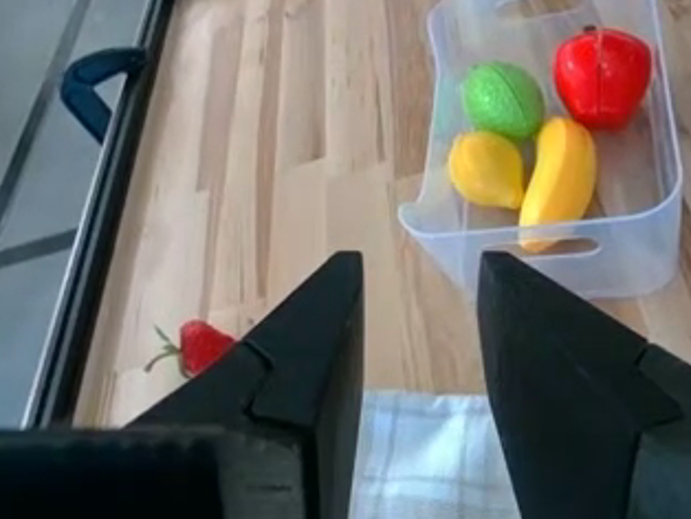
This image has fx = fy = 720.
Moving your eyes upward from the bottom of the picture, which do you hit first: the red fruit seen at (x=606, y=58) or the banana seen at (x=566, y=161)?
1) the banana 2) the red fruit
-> 1
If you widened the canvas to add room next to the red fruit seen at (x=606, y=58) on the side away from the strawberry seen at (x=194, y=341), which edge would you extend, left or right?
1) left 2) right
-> 2
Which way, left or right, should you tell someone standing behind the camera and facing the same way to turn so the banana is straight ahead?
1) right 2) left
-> 1
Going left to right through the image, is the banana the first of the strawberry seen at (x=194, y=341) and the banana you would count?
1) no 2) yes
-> 1
